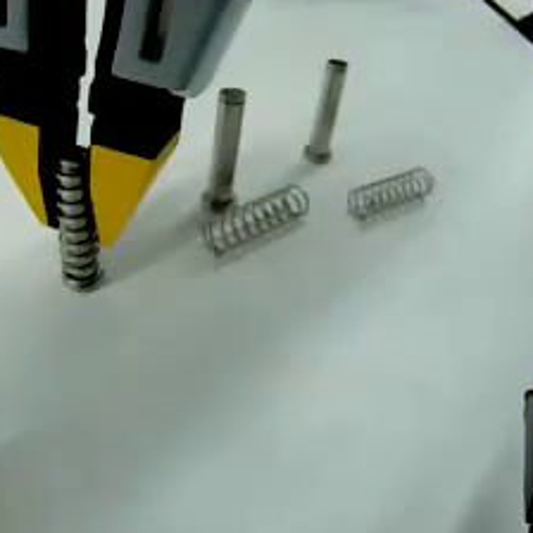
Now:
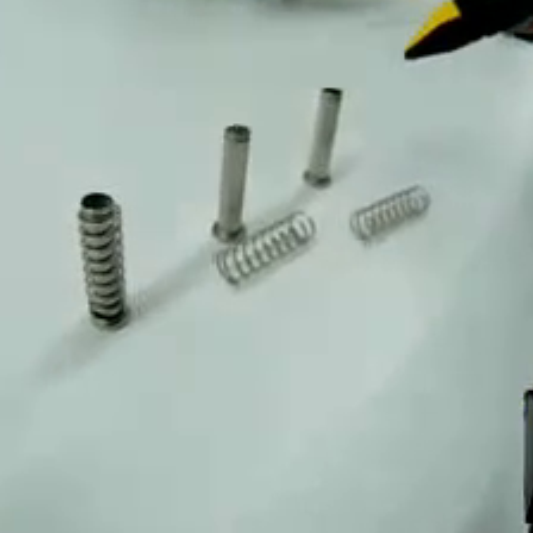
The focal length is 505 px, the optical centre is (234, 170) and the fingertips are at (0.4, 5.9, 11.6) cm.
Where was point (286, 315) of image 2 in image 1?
[274, 291]
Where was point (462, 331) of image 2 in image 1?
[459, 320]
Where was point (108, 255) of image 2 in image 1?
[82, 213]
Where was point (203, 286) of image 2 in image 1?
[185, 255]
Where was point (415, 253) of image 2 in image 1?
[413, 236]
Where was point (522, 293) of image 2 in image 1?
[524, 287]
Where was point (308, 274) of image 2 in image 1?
[298, 250]
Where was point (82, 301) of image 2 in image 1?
[55, 261]
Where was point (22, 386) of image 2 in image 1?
out of view
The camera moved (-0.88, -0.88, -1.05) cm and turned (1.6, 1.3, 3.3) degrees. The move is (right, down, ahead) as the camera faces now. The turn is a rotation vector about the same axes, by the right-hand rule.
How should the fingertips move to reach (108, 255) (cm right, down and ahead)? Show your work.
In image 1: (82, 213)
Lens distortion: small
With the camera's turn undone = (82, 213) rotated by (-1.6, -1.3, -3.3) degrees = (72, 237)
Disparity in x = 72 - 108 = -36 px
Pixels from centre = 72 - 234 = -162 px
Depth = (focal length × move right - pixels from centre × move ahead) / disparity = (505 × (-0.88) - (-162) × (-1.05)) / (-36) = (-444.4 - 170.1) / (-36) = -614.5 / (-36) = 17.1 cm
Right of the camera ≈ -4.4 cm
Down from the camera ≈ 3.0 cm
From the fingertips = (right, down, depth) - fingertips = (-4.4, 3.0, 17.1) - (0.4, 5.9, 11.6) = (-4.8, -2.9, 5.5) cm
Is that point where the fingertips would close? no
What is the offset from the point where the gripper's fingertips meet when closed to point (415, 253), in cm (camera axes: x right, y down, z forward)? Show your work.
In image 1: (413, 236)
Lens distortion: too large to triangulate
Depth by eye ≈ 25.3 cm
Right of the camera ≈ 9.6 cm
Down from the camera ≈ 4.4 cm
From the fingertips = (right, down, depth) - fingertips = (9.6, 4.4, 25.3) - (0.4, 5.9, 11.6) = (9.2, -1.5, 13.7) cm
Is that point where the fingertips would close? no
